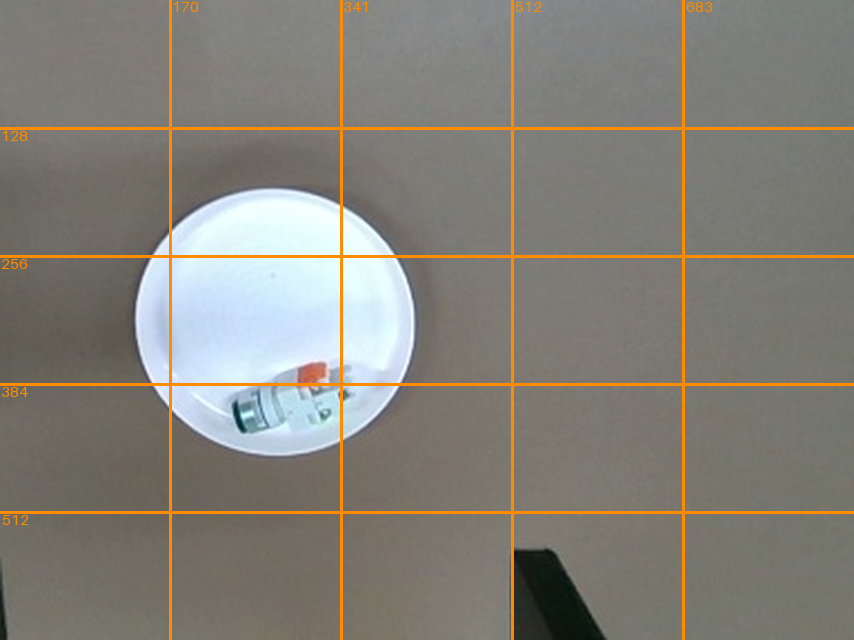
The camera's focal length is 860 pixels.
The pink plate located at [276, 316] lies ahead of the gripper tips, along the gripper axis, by 41.4 cm.
